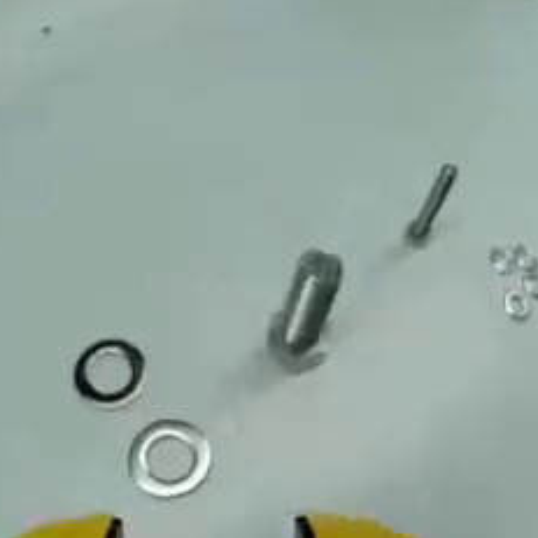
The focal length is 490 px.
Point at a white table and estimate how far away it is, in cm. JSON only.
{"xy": [8, 152], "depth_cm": 32.8}
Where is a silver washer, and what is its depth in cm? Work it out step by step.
Location: (171, 459)
Opposite edges: (129, 459), (210, 459)
Size in pixels = 210 − 129 = 81 px
True size ≈ 3.8 cm
Depth = focal length × true size ÷ size in pixels = 490 × 3.8 ÷ 81 = 23.0 cm
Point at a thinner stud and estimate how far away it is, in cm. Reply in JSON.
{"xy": [432, 201], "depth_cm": 24.7}
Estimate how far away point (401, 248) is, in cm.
28.1
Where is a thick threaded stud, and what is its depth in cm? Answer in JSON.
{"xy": [303, 306], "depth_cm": 19.9}
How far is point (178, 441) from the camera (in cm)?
22.2
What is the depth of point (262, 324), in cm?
25.3
